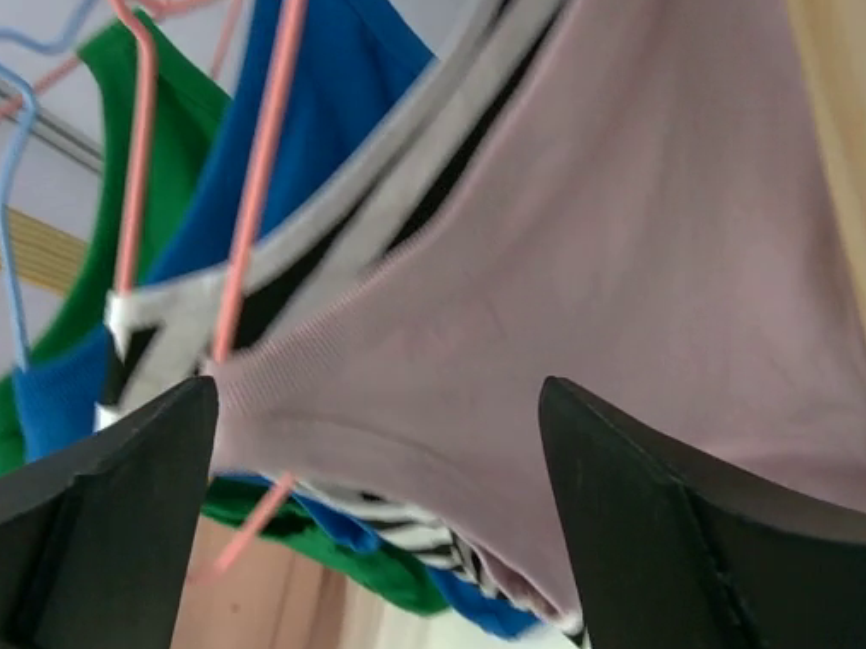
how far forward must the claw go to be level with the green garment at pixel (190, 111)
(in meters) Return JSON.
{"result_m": 0.266}
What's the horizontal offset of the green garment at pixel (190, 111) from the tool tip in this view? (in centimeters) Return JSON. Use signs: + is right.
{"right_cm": -11.3}
